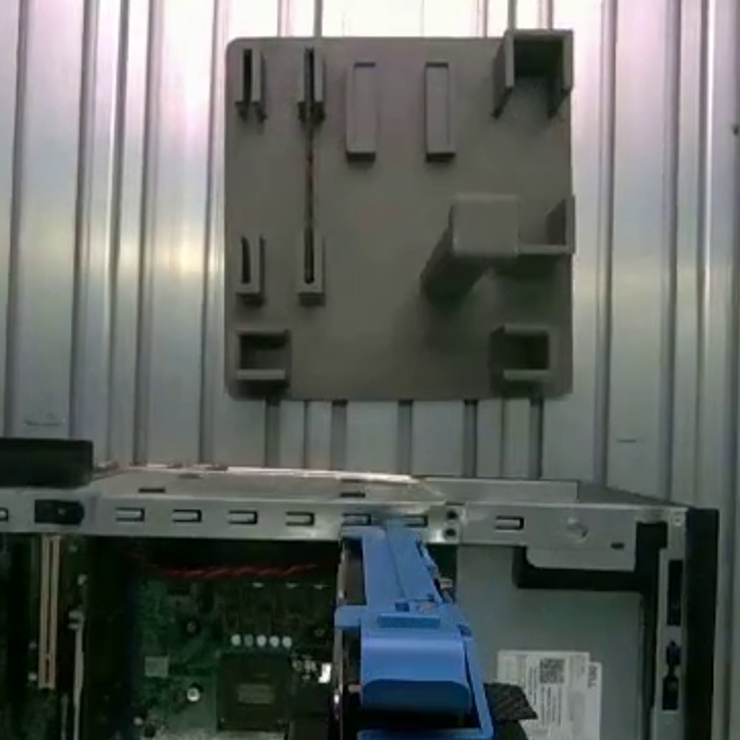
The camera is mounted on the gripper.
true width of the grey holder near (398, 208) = 20.2 centimetres
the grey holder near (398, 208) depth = 48.3 centimetres
